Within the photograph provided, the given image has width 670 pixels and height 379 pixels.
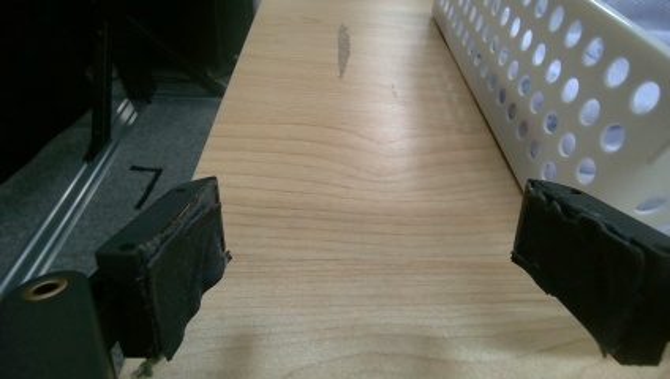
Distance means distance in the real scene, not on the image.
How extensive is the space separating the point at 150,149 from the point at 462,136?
1.138 meters

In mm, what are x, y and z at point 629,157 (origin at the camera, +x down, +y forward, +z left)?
(-10, 107, -93)

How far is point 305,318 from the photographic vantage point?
11.8cm

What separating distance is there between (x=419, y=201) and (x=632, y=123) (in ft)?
0.263

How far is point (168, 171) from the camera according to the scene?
3.435 feet

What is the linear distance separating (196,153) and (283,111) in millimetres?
998

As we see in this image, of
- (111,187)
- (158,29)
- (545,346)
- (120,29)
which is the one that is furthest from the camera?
(158,29)

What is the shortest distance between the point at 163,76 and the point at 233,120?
53.85 inches

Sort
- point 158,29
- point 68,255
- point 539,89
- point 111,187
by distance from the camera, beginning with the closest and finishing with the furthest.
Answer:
1. point 539,89
2. point 68,255
3. point 111,187
4. point 158,29

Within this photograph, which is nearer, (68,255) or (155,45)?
(68,255)

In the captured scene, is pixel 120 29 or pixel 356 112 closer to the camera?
pixel 356 112

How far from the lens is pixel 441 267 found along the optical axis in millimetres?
137

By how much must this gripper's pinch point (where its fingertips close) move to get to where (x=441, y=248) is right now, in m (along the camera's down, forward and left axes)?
(0.017, 0.029, -0.035)

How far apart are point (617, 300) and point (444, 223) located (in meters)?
0.086

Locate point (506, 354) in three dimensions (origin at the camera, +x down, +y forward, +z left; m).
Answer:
(0.056, 0.115, -0.058)

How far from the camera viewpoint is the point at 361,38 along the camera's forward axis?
27.6 cm

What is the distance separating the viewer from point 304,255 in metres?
0.135

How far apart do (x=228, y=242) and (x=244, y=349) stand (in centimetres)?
4.3

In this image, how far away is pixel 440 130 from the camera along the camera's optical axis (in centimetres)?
19.9

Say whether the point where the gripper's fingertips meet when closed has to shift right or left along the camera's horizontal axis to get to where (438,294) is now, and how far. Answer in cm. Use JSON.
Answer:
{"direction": "right", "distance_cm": 2.9}

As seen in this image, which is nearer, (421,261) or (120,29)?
(421,261)

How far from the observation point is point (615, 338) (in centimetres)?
6.7

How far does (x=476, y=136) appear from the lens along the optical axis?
0.198 m

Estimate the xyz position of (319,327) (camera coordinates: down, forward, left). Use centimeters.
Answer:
(4.7, 11.7, 0.5)

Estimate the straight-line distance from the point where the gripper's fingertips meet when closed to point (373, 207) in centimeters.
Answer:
4.2

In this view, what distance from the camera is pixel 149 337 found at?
64mm

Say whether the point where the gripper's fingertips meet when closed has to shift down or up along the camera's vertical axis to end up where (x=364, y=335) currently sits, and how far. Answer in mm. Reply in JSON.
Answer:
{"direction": "down", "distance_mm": 42}
